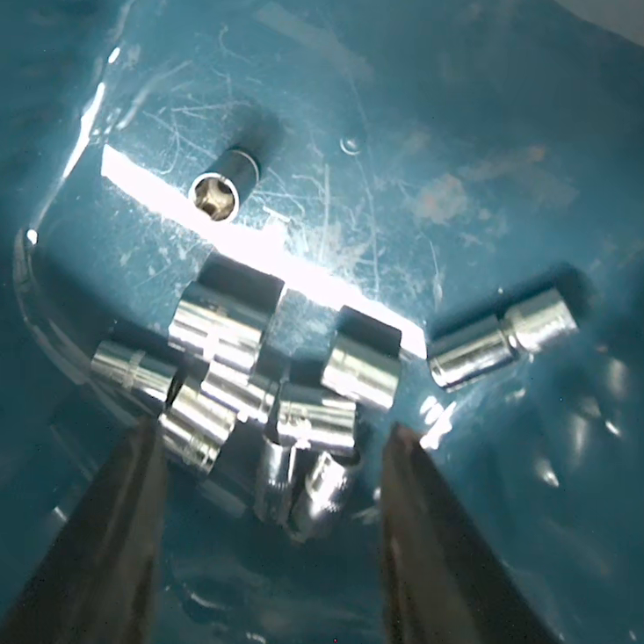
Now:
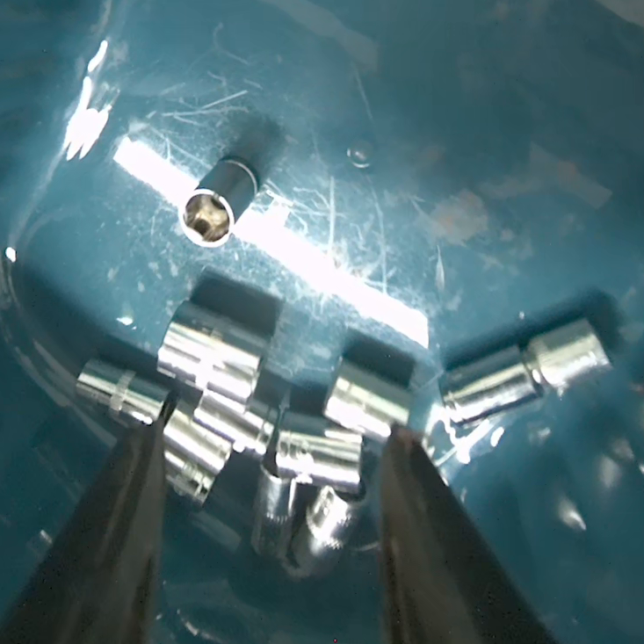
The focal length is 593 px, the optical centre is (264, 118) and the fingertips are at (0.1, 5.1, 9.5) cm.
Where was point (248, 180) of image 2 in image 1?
[250, 168]
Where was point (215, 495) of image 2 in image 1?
[220, 465]
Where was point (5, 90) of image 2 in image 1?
[30, 88]
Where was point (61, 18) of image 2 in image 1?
[82, 21]
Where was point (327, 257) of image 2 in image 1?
[322, 239]
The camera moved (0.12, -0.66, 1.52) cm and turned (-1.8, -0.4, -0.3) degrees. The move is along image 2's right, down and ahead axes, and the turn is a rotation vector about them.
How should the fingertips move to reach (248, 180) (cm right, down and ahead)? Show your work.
In image 1: (250, 168)
Lens distortion: small
Without the rotation = (250, 168) rotated by (1.8, 0.4, 0.3) degrees = (254, 149)
Shift in y = 149 - 180 = -31 px
Pixels from centre = 149 - 118 = 31 px
Depth = (focal length * move down - pixels from centre * move ahead) / shift = (593 * (-0.66) - 31 * 1.52) / (-31) = (-391.38 - 47.12) / (-31) = -438.5 / (-31) = 14.1 cm
Right of the camera = (x - centre x) * depth / focal length = (248 - 264) * 14.1 / 593 = -0.4 cm
Down from the camera = (y - centre y) * depth / focal length = (180 - 118) * 14.1 / 593 = 1.5 cm
Offset = (right, down, depth) - fingertips = (-0.4, 1.5, 14.1) - (0.1, 5.1, 9.5) = (-0.5, -3.6, 4.6) cm
Between the fingers? no
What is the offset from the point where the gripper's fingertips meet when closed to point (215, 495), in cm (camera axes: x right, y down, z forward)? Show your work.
In image 1: (220, 465)
Lens distortion: small
Without the rotation = (220, 465) rotated by (1.8, 0.4, 0.3) degrees = (223, 440)
Shift in y = 440 - 495 = -55 px
Pixels from centre = 440 - 118 = 322 px
Depth = (focal length * move down - pixels from centre * move ahead) / shift = (593 * (-0.66) - 322 * 1.52) / (-55) = (-391.38 - 489.44) / (-55) = -880.82 / (-55) = 16.0 cm
Right of the camera: about -1.3 cm
Down from the camera: about 9.5 cm
Offset = (right, down, depth) - fingertips = (-1.3, 9.5, 16.0) - (0.1, 5.1, 9.5) = (-1.4, 4.4, 6.5) cm
Between the fingers? no
